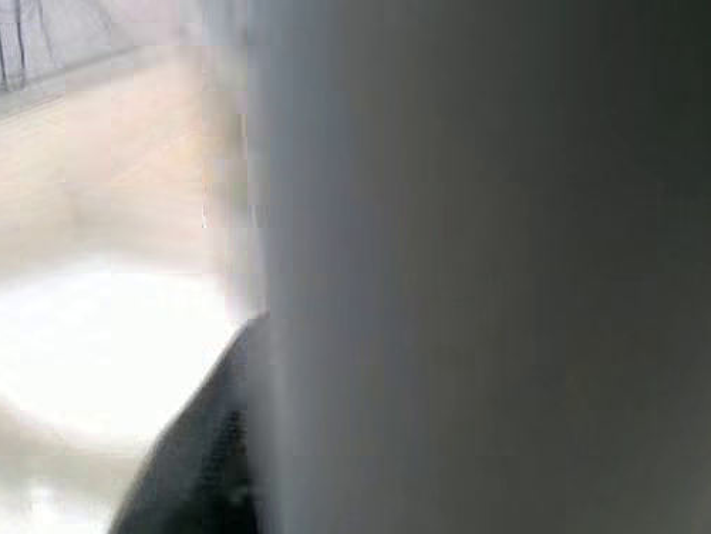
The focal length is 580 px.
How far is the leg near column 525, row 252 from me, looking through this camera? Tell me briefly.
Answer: The leg near column 525, row 252 sits 0.048m from the camera.
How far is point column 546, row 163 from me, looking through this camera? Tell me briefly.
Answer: The scene depth at point column 546, row 163 is 0.045m.
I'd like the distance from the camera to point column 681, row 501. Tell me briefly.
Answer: Point column 681, row 501 sits 0.060m from the camera.
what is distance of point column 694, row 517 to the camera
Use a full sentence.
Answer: The camera sees point column 694, row 517 at a depth of 0.061m.
